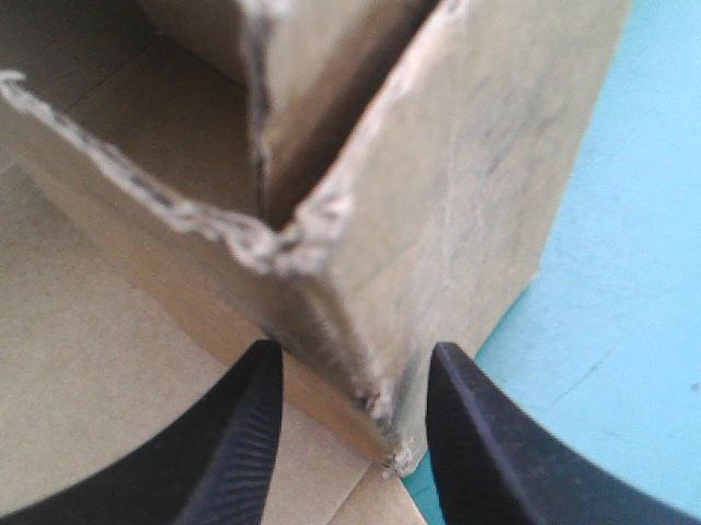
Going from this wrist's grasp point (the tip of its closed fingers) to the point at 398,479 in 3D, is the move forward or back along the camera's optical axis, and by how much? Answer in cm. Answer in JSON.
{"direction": "forward", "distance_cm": 9.3}

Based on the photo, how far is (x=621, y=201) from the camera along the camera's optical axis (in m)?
0.258

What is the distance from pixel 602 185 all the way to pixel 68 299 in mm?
273

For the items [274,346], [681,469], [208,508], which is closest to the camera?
[208,508]

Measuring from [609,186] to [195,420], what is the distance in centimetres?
23.8

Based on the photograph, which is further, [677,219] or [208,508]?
[677,219]

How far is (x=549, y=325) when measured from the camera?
23.9 cm

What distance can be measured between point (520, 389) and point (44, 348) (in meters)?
0.226

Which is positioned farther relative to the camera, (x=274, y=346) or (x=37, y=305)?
(x=37, y=305)

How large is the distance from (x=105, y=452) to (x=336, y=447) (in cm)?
10.5

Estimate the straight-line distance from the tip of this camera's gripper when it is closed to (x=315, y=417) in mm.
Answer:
100

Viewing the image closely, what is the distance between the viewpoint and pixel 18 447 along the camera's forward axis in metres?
0.249

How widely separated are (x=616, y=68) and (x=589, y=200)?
83 millimetres

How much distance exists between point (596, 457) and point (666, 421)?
3.2cm

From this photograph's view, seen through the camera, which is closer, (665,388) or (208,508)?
(208,508)

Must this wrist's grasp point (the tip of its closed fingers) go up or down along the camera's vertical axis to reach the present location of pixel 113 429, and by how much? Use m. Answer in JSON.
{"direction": "down", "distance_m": 0.055}

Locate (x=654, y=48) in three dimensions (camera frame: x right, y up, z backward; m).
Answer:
(0.163, 0.101, -0.291)

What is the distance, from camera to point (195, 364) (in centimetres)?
25.3

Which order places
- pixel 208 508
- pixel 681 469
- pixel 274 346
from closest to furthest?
pixel 208 508 < pixel 274 346 < pixel 681 469

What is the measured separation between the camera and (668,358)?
226mm

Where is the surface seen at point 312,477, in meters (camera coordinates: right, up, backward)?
(-0.015, -0.097, -0.220)

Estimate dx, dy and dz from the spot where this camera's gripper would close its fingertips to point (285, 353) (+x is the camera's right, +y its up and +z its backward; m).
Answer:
(-0.017, 0.003, -0.014)

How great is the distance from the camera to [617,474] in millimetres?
211

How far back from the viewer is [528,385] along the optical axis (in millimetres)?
229

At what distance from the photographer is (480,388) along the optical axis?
9.6cm

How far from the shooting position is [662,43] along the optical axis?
29.2 centimetres

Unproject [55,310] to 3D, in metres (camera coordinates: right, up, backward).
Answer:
(-0.150, -0.037, -0.278)
